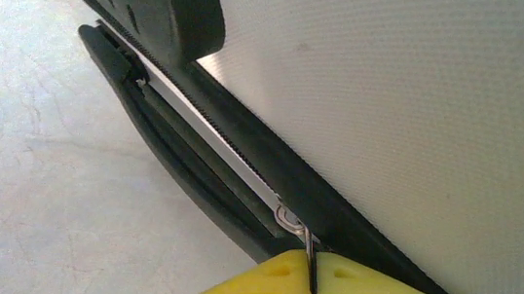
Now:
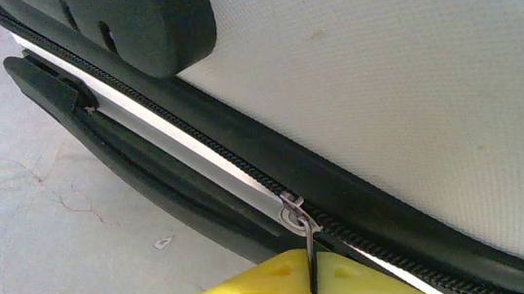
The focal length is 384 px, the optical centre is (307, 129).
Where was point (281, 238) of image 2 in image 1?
moved
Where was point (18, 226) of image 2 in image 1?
[188, 218]
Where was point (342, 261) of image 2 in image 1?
on the gripper
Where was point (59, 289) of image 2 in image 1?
out of view
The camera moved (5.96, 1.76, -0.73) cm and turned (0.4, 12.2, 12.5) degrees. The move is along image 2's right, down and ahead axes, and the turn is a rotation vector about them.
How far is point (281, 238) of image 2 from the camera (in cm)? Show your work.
In image 1: it moved, so can't triangulate
Estimated depth ~ 10.5 cm
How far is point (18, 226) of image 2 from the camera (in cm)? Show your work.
In image 1: (188, 218)
Lens distortion: small
Without the rotation = (188, 218) rotated by (-0.4, -12.2, -12.5) degrees = (116, 264)
Disparity in x = 116 - 18 = 98 px
Pixels from centre = 116 - 307 = -191 px
Depth = (focal length * move right - pixels from centre * move ahead) / disparity = (384 * 5.96 - (-191) * (-0.73)) / 98 = (2288.64 - 139.43) / 98 = 2149.21 / 98 = 21.9 cm
